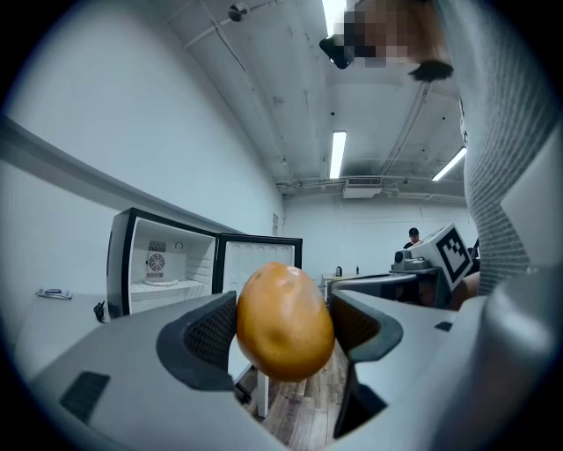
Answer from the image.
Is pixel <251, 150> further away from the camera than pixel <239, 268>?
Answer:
Yes
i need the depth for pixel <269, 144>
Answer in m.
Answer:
2.38 metres
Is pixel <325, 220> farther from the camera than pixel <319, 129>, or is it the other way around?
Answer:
Pixel <325, 220>
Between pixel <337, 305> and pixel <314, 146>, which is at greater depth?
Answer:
Pixel <314, 146>
